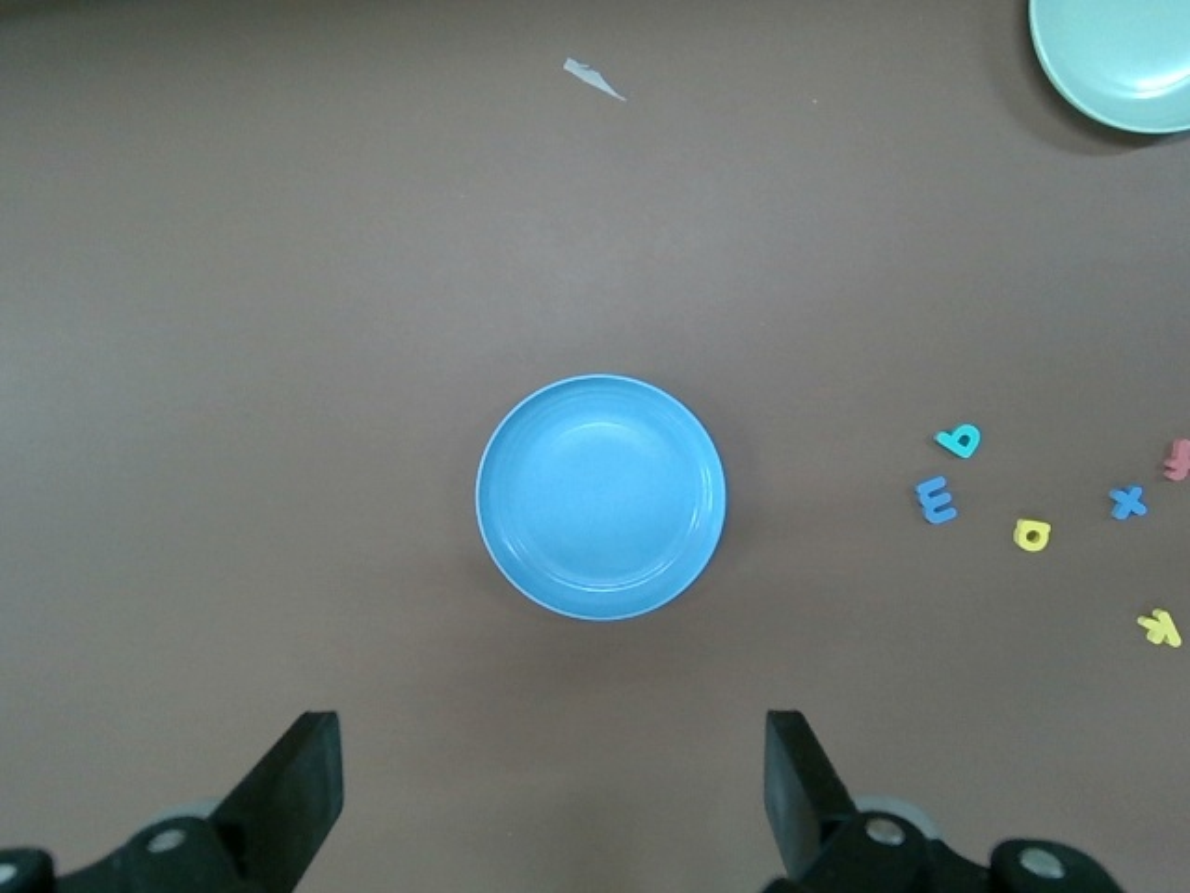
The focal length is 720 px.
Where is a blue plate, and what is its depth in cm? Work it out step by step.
Position in the image: (601, 488)
Opposite edges: (476, 497), (724, 497)
Span in pixels = 724 - 476 = 248 px
Actual span ≈ 19.7 cm
Distance = focal length × actual span / span in pixels = 720 × 19.7 / 248 = 57.2 cm
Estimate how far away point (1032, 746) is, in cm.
61.1
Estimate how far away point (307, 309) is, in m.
0.585
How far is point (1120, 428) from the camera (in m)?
0.579
